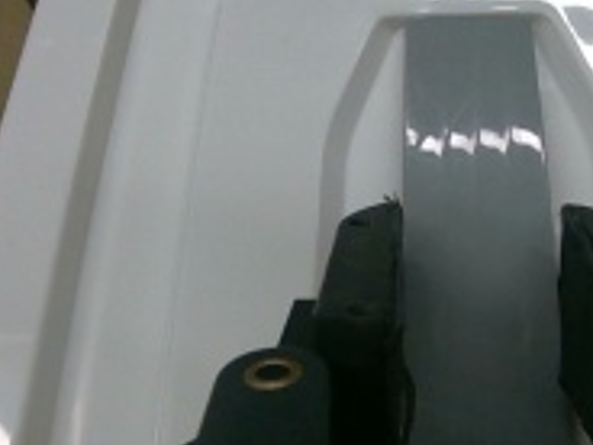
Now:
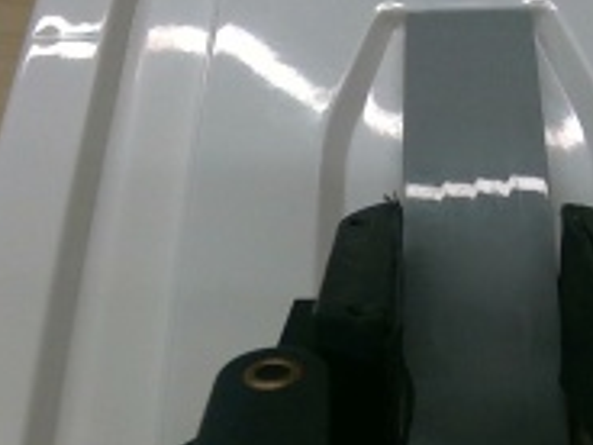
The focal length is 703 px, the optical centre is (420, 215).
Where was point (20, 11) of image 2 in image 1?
hidden
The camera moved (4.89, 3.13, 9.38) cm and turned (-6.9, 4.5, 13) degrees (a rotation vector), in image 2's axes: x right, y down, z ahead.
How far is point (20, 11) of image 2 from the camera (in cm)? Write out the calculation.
In image 1: hidden, so can't triangulate
Depth by eye ≈ 28.2 cm
